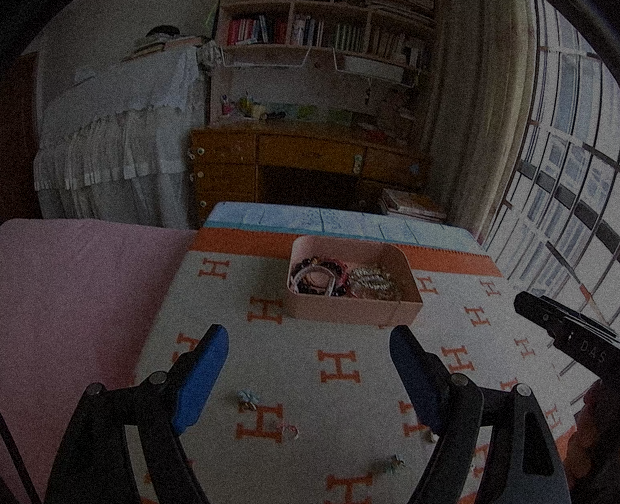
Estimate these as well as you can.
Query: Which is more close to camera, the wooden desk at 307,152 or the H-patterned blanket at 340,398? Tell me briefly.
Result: The H-patterned blanket, I think.
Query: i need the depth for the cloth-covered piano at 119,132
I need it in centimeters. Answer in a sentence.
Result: Its depth is about 90 cm.
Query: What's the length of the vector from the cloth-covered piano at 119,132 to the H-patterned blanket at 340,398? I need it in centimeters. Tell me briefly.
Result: 146 cm or so.
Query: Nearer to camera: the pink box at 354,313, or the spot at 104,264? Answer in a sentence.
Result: That's the pink box at 354,313.
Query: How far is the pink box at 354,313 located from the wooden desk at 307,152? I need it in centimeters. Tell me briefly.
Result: Looks like 94 cm.
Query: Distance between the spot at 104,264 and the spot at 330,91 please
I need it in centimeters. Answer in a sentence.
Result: It comes to 150 cm.
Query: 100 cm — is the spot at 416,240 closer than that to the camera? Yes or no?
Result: yes
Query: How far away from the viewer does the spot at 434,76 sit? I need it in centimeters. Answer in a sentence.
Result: I'd estimate 95 cm.
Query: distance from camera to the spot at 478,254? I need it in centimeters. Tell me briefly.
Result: 50 cm, roughly.
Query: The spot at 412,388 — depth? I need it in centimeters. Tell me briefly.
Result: Maybe 8 cm.
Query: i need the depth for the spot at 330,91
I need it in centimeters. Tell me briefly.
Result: Close to 133 cm.
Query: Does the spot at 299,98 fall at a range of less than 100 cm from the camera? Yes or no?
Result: no
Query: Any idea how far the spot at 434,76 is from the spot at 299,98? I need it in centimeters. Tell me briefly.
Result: Approximately 84 cm.
